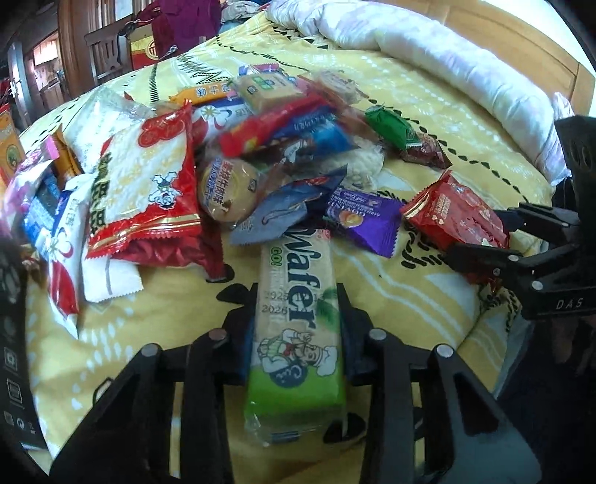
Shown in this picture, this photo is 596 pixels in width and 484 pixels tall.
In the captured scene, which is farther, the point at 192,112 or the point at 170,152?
the point at 192,112

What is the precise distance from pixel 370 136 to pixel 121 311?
0.825 ft

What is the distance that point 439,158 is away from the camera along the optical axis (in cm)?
20.9

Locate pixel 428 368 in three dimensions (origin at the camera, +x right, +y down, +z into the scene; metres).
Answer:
(0.049, 0.047, 0.062)

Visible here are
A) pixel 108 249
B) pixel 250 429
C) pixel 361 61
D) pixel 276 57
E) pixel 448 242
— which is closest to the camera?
pixel 250 429

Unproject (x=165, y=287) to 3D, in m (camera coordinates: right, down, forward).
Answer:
(-0.075, 0.029, 0.116)

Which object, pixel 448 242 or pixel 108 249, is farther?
pixel 448 242

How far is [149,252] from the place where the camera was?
107 mm

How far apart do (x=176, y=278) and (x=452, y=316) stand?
0.532ft

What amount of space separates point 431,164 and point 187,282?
0.259m

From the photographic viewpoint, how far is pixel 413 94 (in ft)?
1.152

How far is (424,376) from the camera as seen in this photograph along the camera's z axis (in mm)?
62

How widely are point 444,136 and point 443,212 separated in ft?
0.768

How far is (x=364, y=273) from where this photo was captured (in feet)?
0.402

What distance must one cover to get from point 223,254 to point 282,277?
5.0 cm

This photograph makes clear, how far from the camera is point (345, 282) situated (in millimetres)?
118

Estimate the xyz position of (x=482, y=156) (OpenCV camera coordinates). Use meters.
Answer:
(0.285, -0.122, 0.241)

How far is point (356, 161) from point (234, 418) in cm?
19.6

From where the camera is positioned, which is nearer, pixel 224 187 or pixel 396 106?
pixel 224 187

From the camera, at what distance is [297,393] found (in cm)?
6.5

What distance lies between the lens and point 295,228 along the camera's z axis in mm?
125

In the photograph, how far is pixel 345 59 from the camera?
45.5 centimetres

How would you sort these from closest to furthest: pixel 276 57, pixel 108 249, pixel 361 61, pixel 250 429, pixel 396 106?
pixel 250 429, pixel 108 249, pixel 396 106, pixel 361 61, pixel 276 57
